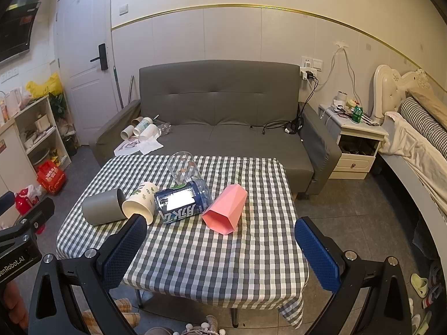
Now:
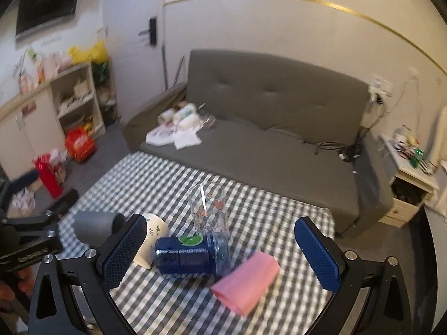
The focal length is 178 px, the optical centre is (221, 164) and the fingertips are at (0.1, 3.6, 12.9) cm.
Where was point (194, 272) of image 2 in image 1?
[187, 206]
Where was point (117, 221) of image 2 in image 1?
[119, 194]
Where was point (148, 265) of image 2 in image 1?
[151, 216]
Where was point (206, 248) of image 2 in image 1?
[191, 187]
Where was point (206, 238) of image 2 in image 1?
[189, 182]
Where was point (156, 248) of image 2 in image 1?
[156, 196]
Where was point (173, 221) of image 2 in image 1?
[161, 188]
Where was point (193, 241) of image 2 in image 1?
[181, 185]
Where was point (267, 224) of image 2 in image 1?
[230, 173]
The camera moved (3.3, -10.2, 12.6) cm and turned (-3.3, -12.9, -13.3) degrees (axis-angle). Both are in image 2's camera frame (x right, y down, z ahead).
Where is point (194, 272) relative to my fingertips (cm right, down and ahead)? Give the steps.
Match in image 1: (187, 206)
Lens distortion: too large to triangulate
Depth ≈ 21.6 cm
Right of the camera ≈ -3.8 cm
Down from the camera ≈ 15.2 cm
Offset = (right, down, depth) - fingertips = (-3.8, 15.2, 21.6) - (0.1, 3.6, 12.9) = (-3.9, 11.6, 8.7) cm
Between the fingers? no
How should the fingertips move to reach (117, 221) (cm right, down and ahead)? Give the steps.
Match in image 1: (119, 194)
Lens distortion: too large to triangulate
Depth ≈ 26.7 cm
Right of the camera ≈ -18.5 cm
Down from the camera ≈ 10.2 cm
Offset = (right, down, depth) - fingertips = (-18.5, 10.2, 26.7) - (0.1, 3.6, 12.9) = (-18.6, 6.6, 13.8) cm
Between the fingers? no
